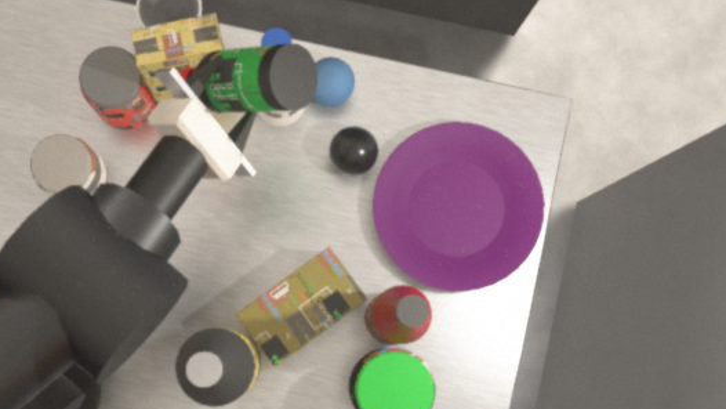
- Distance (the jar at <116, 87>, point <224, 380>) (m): 0.357
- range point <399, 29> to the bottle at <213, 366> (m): 1.157
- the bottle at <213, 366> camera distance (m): 0.874
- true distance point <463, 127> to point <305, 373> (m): 0.335
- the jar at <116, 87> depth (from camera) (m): 1.098
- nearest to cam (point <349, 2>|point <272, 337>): point <272, 337>
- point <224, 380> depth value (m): 0.939
